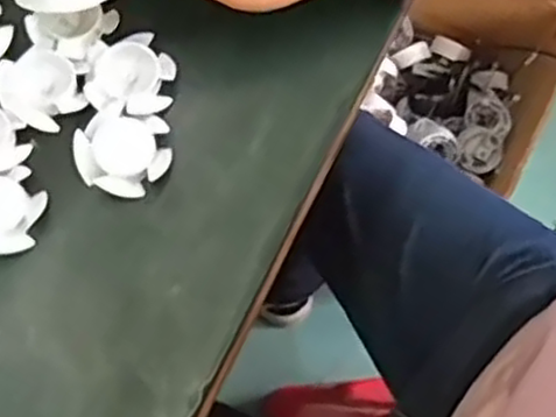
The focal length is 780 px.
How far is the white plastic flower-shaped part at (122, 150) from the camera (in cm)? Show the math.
Endpoints: (72, 150), (172, 150)
True span ≈ 4.4 cm
Apparent span = 172 - 72 = 100 px
Depth = focal length × true span / apparent span = 780 × 4.4 / 100 = 34.3 cm
